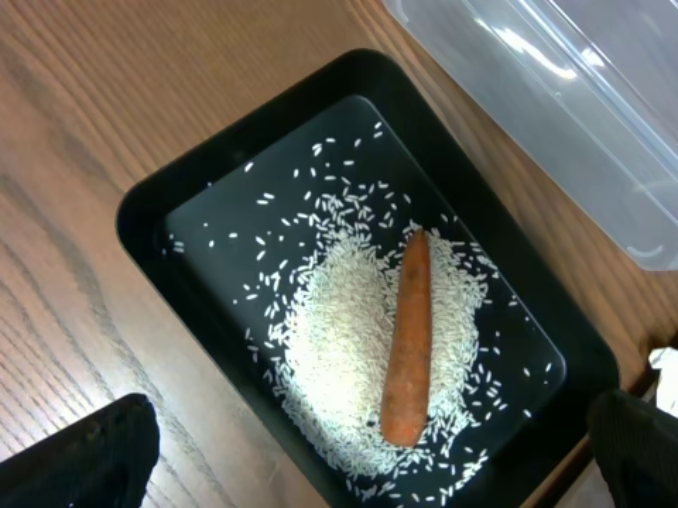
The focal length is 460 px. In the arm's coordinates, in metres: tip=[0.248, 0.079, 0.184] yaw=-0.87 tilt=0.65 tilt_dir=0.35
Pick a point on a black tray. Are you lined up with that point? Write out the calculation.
Black tray: pixel (359, 93)
Where the gripper would land, going straight down: (289, 353)
Gap right in the image ≈ 0.039 m
Gap up in the image ≈ 0.170 m
Image right, in the arm's axes = (cos(yaw), sin(yaw)) = (cos(-0.87), sin(-0.87)) = (0.645, -0.764)
Image up, in the arm's axes = (-sin(yaw), cos(yaw)) = (0.764, 0.645)
Move = gap right * image right + gap up * image up = 0.039 * (0.645, -0.764) + 0.170 * (0.764, 0.645) = (0.155, 0.080) m
Target = tip + move = (0.248, 0.079) + (0.155, 0.080) = (0.403, 0.159) m
Length of the move = sqrt(0.155^2 + 0.080^2) = 0.174 m
Lined up (within 0.02 m)? 0.174 >= 0.02, so no
